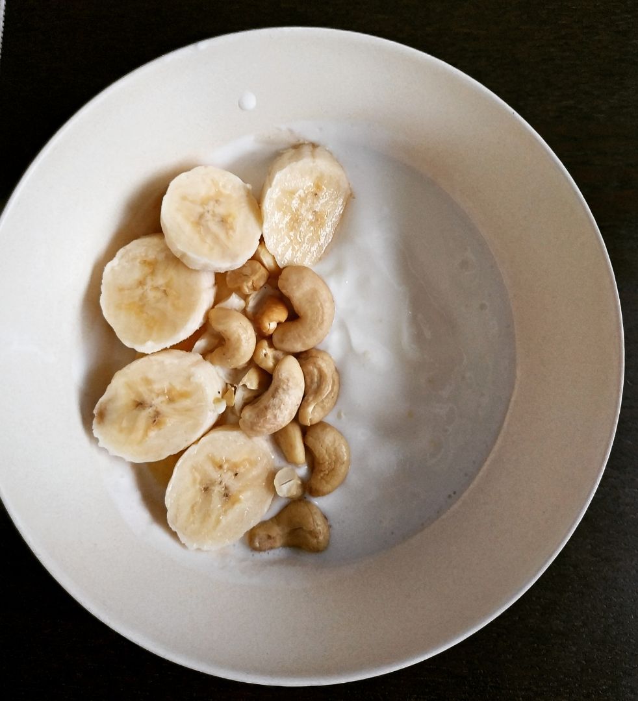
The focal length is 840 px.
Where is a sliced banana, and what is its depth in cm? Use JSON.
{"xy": [158, 405], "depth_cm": 22.0}
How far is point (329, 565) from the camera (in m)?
0.23
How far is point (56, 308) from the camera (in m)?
0.22
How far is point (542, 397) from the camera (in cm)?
22.5
